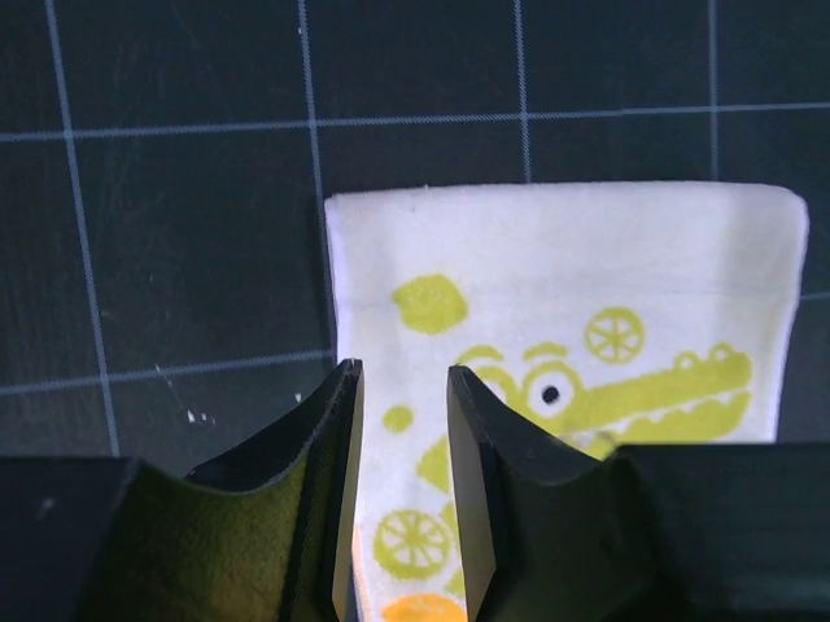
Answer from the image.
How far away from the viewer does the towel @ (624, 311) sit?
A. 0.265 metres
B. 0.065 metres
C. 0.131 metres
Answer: A
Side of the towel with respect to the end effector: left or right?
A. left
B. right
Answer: B
